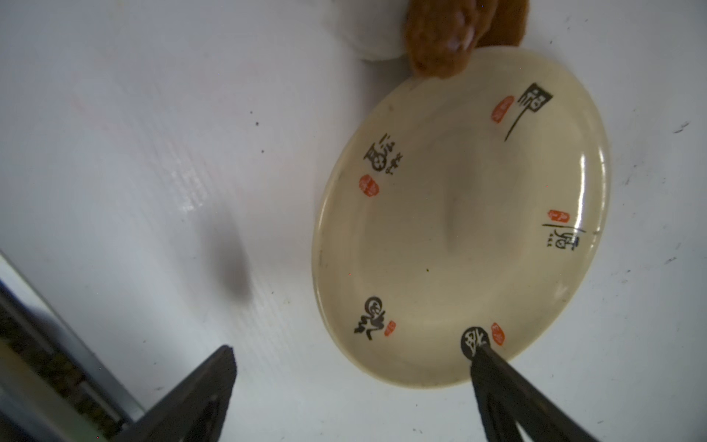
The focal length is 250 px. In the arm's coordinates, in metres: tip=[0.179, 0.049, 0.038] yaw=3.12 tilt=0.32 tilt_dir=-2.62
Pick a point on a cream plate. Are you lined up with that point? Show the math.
Cream plate: at (460, 217)
Where the gripper would land: (340, 329)
Error right in the picture ≈ 0.063 m
Error up in the picture ≈ 0.040 m
Picture right, in the arm's axes = (cos(yaw), sin(yaw)) = (cos(3.12), sin(3.12)) = (-1.000, 0.022)
Picture up, in the arm's axes = (-sin(yaw), cos(yaw)) = (-0.022, -1.000)
Move = error right * picture right + error up * picture up = 0.063 * (-1.000, 0.022) + 0.040 * (-0.022, -1.000) = (-0.064, -0.039) m
Target = tip + move = (0.179, 0.049) + (-0.064, -0.039) = (0.115, 0.010) m
Length of the move = sqrt((-0.064)^2 + (-0.039)^2) = 0.075 m
Lined up (within 0.02 m)? 0.075 >= 0.02, so no
